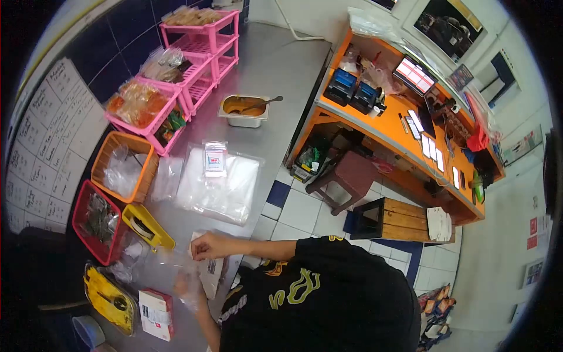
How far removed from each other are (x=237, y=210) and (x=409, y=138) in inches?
38.41

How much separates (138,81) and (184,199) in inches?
19.78

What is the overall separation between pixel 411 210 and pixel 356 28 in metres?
1.277

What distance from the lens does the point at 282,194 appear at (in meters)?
1.466

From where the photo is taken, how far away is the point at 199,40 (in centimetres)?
64.2

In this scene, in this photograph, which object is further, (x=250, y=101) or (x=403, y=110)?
(x=403, y=110)

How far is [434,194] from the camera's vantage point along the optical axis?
1335 millimetres

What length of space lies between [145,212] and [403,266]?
2.134m

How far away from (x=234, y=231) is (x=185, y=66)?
2.199 ft

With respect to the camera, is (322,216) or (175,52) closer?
(175,52)

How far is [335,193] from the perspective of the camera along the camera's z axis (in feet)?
5.033

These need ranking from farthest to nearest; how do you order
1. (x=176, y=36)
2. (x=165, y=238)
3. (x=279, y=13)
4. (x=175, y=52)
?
(x=176, y=36) → (x=279, y=13) → (x=175, y=52) → (x=165, y=238)

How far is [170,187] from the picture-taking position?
0.535 metres

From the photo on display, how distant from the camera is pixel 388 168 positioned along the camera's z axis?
1291 millimetres

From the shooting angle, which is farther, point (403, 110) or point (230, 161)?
point (403, 110)

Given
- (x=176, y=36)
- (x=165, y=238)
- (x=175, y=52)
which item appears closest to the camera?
(x=165, y=238)

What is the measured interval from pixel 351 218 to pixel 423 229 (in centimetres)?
65.2

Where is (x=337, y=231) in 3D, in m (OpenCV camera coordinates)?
(0.469, 0.481, 1.449)

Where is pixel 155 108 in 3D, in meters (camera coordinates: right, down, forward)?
(-0.431, -0.223, 0.470)

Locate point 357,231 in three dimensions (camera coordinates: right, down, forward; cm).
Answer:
(63.4, 47.6, 138.9)

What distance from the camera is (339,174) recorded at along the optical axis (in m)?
1.110

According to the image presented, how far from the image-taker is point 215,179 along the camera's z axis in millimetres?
558

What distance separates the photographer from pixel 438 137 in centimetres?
91.6
